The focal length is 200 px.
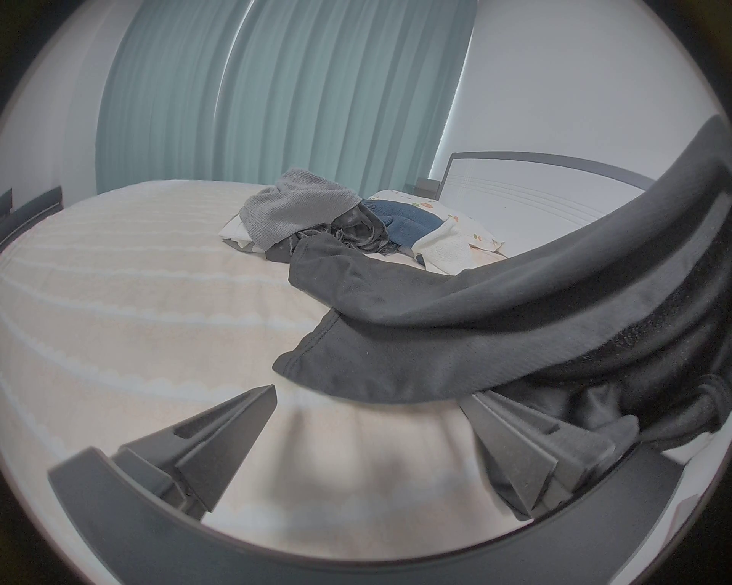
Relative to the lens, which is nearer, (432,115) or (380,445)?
(380,445)

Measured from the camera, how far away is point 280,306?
0.661ft

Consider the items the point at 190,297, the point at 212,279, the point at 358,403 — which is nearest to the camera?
the point at 358,403

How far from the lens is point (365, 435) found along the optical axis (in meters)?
0.114

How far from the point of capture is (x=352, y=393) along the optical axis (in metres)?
0.133

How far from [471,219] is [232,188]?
1.059 metres

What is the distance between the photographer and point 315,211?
12.03 inches

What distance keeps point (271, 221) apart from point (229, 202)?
0.437 m

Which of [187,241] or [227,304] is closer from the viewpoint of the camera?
[227,304]

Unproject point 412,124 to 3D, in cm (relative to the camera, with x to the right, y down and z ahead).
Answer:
(35.5, -125.6, 117.8)

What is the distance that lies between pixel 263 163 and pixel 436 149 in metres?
1.315

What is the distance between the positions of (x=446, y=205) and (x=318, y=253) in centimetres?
109.5

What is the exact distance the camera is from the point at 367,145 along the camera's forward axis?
1.228 metres

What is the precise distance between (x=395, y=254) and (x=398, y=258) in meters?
0.022

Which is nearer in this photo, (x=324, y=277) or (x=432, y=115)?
(x=324, y=277)

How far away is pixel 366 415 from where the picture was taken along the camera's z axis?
5.01 inches

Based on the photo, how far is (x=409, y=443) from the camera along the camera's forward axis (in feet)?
0.372

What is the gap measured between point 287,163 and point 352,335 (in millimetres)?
1534

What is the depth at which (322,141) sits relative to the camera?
117.1 centimetres

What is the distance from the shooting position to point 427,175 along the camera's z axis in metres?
1.410

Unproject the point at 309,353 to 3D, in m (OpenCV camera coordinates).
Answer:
(-0.046, 0.050, 0.156)

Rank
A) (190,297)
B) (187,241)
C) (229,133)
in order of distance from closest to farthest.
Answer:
(190,297)
(187,241)
(229,133)

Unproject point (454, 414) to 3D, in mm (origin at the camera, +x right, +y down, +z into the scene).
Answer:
(73, 100, 137)
